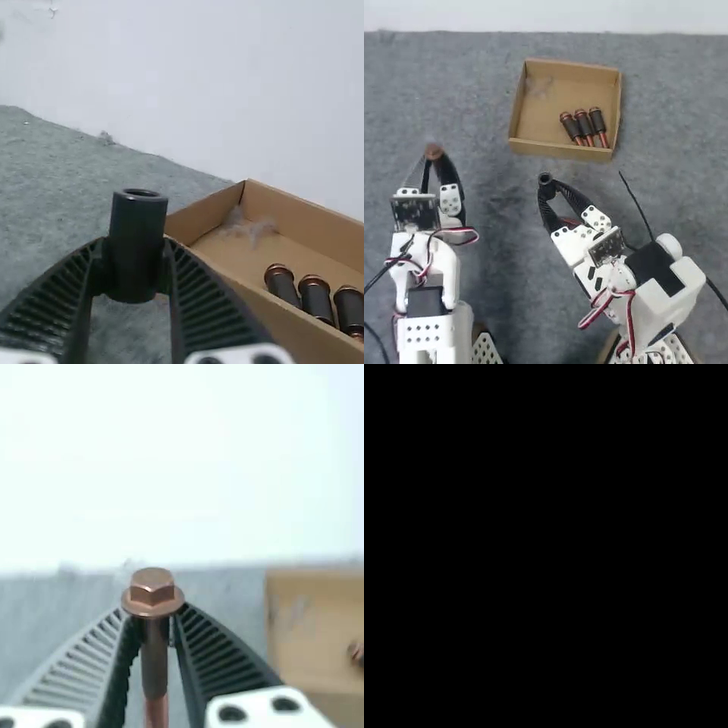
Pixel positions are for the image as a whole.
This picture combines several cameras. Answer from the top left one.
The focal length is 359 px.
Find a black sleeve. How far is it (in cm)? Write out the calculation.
Location: (137, 239)
Opposite edges: (108, 242), (162, 248)
Span in the image = sqrt((162 - 108)^2 + (248 - 242)^2) = 54 px
Physical span: about 1.8 cm
Depth = focal length * physical span / span in the image = 359 * 1.8 / 54 = 12.0 cm
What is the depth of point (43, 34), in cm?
64.8
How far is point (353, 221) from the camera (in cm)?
35.1
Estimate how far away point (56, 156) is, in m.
0.48
